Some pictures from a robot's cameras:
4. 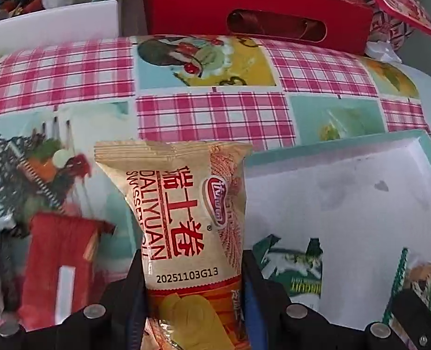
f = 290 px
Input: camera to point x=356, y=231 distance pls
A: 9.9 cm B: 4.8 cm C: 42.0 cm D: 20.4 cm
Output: D
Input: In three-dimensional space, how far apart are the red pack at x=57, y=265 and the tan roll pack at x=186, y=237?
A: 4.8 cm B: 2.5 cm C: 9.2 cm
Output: C
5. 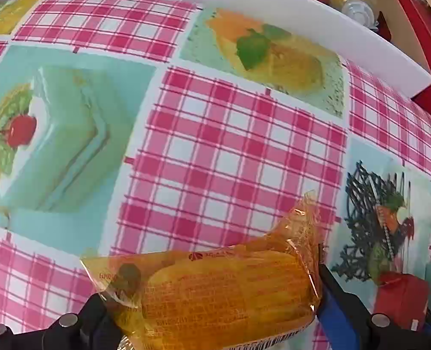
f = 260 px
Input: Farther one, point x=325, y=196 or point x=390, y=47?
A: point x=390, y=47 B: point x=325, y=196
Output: A
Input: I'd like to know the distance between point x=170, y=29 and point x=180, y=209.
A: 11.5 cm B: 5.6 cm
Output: A
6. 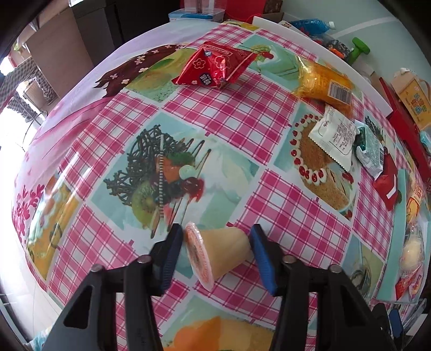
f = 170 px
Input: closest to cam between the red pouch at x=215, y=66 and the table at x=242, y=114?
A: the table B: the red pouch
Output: B
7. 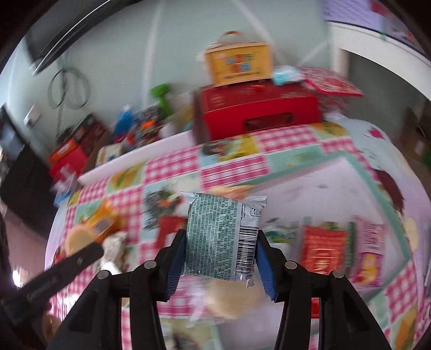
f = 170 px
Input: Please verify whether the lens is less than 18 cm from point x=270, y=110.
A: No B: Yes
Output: A
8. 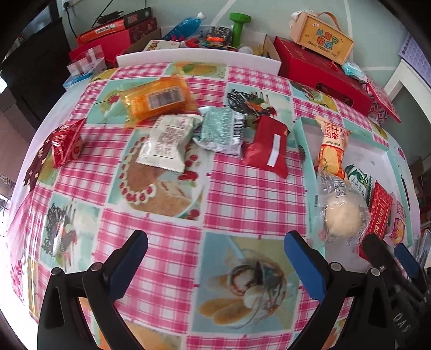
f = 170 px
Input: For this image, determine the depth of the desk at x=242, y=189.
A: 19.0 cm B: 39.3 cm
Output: A
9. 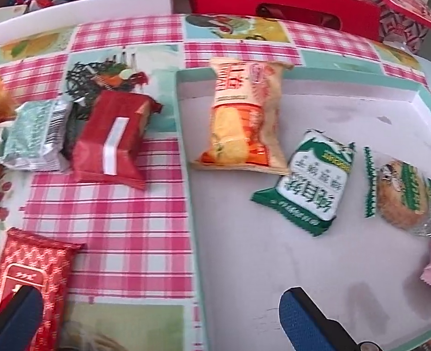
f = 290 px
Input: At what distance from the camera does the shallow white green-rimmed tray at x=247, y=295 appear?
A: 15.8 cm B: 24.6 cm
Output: A
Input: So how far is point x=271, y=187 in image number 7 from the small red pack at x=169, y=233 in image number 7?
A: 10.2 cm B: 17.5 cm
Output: B
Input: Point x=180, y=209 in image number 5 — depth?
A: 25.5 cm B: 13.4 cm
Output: B
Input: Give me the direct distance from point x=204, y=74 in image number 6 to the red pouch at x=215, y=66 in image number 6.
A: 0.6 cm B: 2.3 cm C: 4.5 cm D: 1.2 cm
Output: B
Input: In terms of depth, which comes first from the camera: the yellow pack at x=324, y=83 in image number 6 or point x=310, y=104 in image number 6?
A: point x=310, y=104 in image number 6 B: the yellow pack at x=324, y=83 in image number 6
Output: B
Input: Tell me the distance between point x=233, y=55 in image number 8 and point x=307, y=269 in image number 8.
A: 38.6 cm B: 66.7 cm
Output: A
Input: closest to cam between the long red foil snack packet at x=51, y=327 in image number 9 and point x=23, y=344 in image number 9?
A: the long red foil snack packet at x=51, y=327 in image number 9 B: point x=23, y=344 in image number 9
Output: B
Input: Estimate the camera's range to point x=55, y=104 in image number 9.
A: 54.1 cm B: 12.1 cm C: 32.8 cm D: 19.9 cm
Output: D
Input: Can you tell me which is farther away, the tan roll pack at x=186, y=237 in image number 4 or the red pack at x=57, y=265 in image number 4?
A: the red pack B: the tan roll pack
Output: A
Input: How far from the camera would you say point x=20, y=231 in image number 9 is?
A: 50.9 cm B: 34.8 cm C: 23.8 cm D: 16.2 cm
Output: D
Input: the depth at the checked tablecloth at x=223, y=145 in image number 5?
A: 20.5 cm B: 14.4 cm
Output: B
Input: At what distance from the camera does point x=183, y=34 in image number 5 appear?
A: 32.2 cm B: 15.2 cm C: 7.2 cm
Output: B
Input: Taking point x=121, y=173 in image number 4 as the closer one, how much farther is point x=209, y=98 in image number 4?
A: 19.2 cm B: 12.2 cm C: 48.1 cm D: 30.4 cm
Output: B
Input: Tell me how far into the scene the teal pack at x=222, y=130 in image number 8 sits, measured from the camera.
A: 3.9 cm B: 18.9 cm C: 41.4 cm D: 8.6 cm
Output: B
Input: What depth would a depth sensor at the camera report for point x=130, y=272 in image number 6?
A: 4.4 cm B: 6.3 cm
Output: B
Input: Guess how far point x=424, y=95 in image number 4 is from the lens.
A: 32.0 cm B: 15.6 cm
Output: A
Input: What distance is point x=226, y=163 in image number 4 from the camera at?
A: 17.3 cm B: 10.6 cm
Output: B
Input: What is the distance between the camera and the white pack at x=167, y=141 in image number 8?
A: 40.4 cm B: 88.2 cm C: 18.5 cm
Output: C
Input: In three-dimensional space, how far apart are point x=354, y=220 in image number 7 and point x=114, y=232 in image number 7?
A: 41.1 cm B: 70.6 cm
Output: A
